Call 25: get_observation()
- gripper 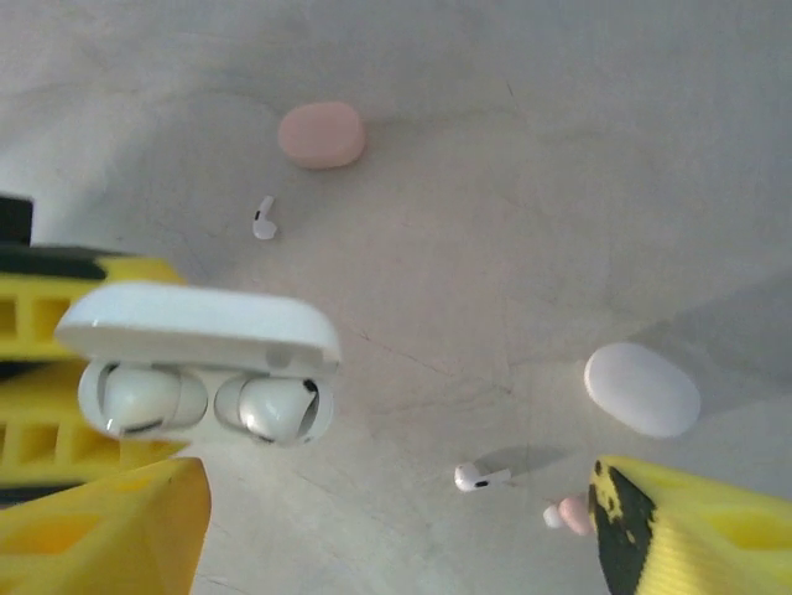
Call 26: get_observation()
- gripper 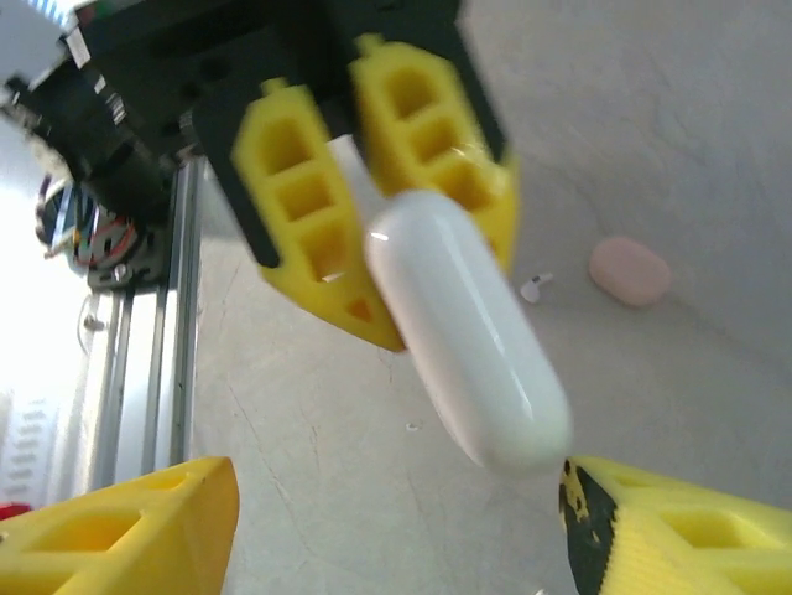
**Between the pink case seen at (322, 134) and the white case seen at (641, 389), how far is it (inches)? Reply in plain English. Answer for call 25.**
My estimate is 9.8 inches.

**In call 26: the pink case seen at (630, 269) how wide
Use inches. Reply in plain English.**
About 2.3 inches.

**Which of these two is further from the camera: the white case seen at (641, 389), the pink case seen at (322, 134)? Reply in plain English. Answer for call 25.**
The pink case.

